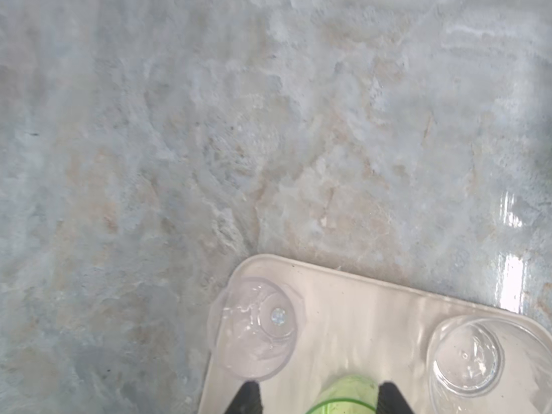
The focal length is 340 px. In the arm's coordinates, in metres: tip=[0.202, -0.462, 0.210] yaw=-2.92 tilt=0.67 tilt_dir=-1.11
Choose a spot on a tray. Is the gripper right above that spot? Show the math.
Tray: pixel (368, 303)
Spot straight below the gripper: (366, 312)
Error right in the picture ≈ 0.002 m
Error up in the picture ≈ 0.007 m
Picture right, in the arm's axes = (cos(yaw), sin(yaw)) = (cos(-2.92), sin(-2.92)) = (-0.976, -0.220)
Picture up, in the arm's axes = (-sin(yaw), cos(yaw)) = (0.220, -0.976)
Move = error right × picture right + error up × picture up = 0.002 × (-0.976, -0.220) + 0.007 × (0.220, -0.976) = (0.000, -0.007) m
Target = tip + move = (0.202, -0.462) + (0.000, -0.007) = (0.202, -0.469) m
Distance to move = √(0.000² + (-0.007)²) = 0.007 m
Lined up (within 0.02 m)? 0.007 < 0.02, so yes
